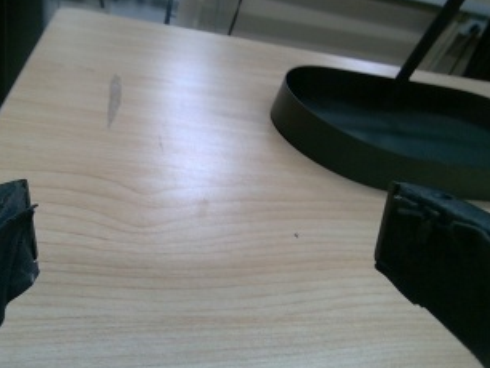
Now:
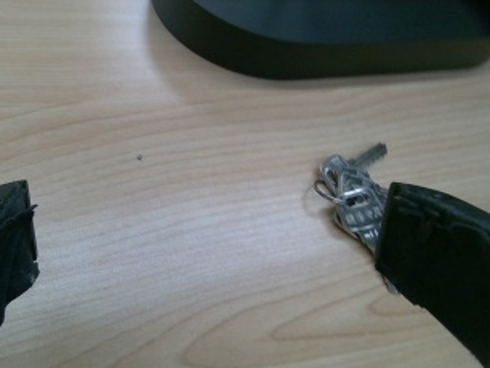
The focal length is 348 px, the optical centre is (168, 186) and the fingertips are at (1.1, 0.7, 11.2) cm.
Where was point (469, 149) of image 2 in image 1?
out of view
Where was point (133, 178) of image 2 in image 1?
[295, 251]
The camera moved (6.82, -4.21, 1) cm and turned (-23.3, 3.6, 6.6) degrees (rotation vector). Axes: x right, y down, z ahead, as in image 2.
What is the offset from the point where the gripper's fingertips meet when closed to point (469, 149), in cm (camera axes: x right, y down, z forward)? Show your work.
In image 1: out of view, so can't triangulate
Depth by eye ≈ 21.7 cm
Right of the camera ≈ 19.1 cm
Down from the camera ≈ -2.3 cm
Offset = (right, down, depth) − fingertips = (19.1, -2.3, 21.7) − (1.1, 0.7, 11.2) = (18.0, -3.0, 10.5) cm
If I closed now, would that point be between the fingertips? no
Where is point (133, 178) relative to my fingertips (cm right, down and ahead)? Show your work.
In image 1: (295, 251)
Lens distortion: small
With the camera's turn undone = (295, 251) rotated by (23.3, -3.6, -6.6) degrees = (271, 94)
Parallax in x = 271 − 133 = 138 px
Pixels from centre = 271 − 168 = 103 px
Depth = (focal length × move right − pixels from centre × move ahead) / parallax = (348 × 6.82 − 103 × 1) / 138 = (2373.36 − 103) / 138 = 2270.36 / 138 = 16.5 cm
Right of the camera = (x − centre x) × depth / focal length = (133 − 168) × 16.5 / 348 = -1.7 cm
Down from the camera = (y − centre y) × depth / focal length = (178 − 186) × 16.5 / 348 = -0.4 cm
Offset = (right, down, depth) − fingertips = (-1.7, -0.4, 16.5) − (1.1, 0.7, 11.2) = (-2.8, -1.1, 5.3) cm
If I closed now, would that point be between the fingertips? no
